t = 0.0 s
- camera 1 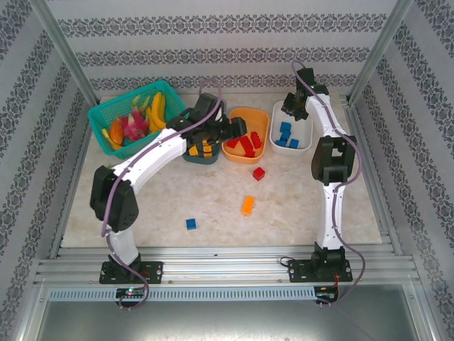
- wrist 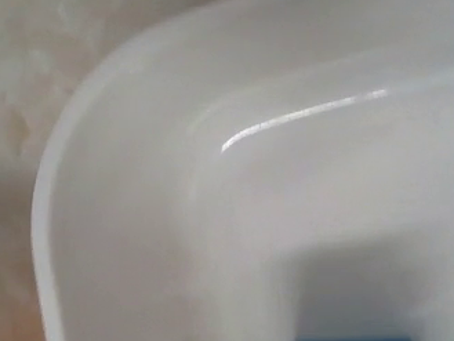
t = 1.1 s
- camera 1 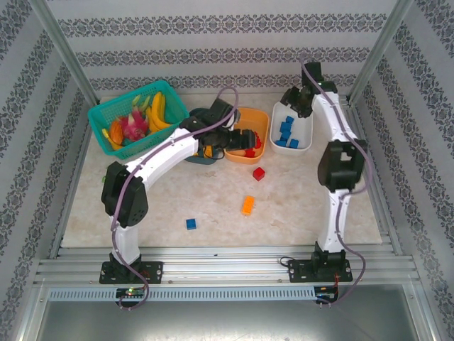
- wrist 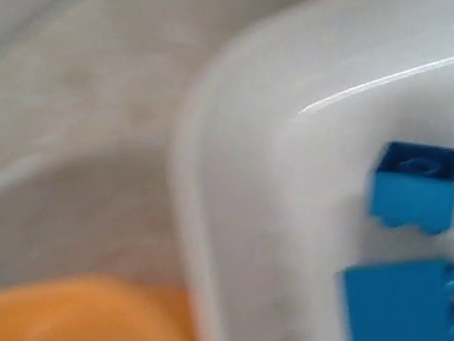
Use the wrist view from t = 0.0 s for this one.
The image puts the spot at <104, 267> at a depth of 151 millimetres.
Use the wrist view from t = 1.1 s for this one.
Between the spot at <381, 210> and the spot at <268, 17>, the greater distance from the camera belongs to the spot at <268, 17>.
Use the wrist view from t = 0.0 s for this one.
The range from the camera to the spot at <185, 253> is 183 millimetres.
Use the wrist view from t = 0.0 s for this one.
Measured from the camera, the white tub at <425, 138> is 164 millimetres away.
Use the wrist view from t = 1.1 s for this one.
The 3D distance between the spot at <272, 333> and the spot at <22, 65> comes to 220 millimetres.
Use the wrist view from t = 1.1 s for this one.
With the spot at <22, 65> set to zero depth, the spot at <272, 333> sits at -114 millimetres.
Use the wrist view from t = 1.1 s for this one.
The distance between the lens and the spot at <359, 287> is 199 millimetres.
